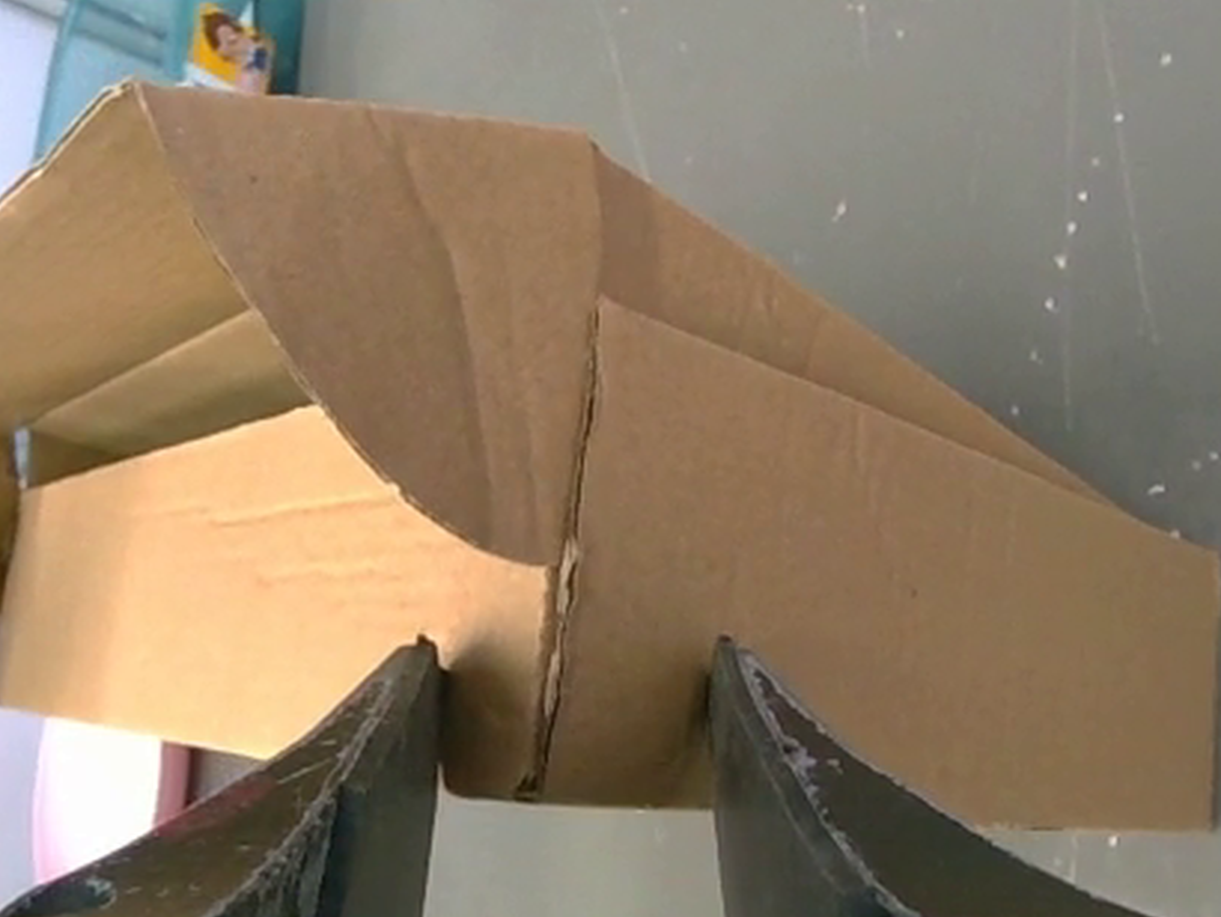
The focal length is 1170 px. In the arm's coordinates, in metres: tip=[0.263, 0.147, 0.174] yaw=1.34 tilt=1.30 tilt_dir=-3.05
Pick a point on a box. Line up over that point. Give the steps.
Box: pixel (361, 376)
Going straight down, the gripper lands at: (581, 671)
Error right in the image ≈ 0.006 m, ignoring height (the point only appears left of the landing spot because of the viewpoint)
Error up in the image ≈ 0.028 m
Image right, in the arm's axes = (cos(yaw), sin(yaw)) = (cos(1.34), sin(1.34)) = (0.229, 0.973)
Image up, in the arm's axes = (-sin(yaw), cos(yaw)) = (-0.973, 0.229)
Move = error right × image right + error up × image up = 0.006 × (0.229, 0.973) + 0.028 × (-0.973, 0.229) = (-0.026, 0.012) m
Target = tip + move = (0.263, 0.147) + (-0.026, 0.012) = (0.237, 0.159) m
Distance to move = √((-0.026)² + 0.012²) = 0.029 m
Lined up before the move (within 0.02 m)? 0.029 ≥ 0.02, so no
